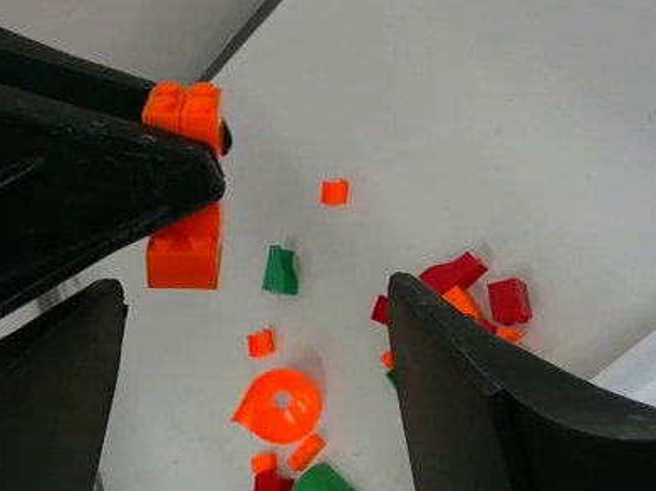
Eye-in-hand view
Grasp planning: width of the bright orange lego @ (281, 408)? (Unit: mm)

46 mm

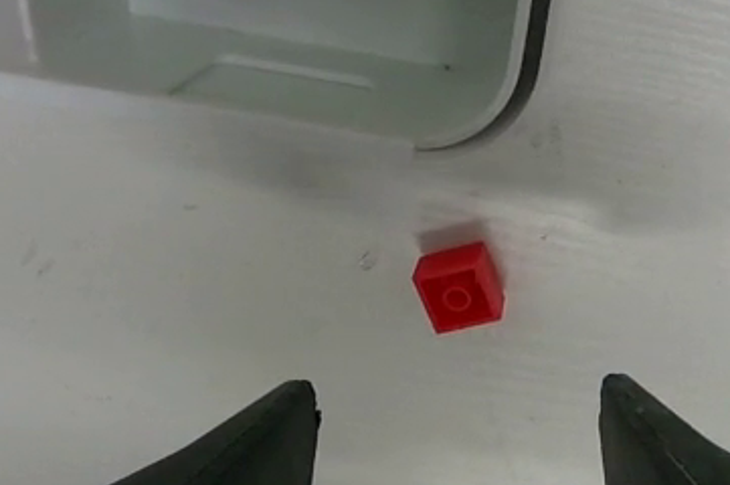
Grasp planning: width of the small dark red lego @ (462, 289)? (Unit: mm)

18 mm

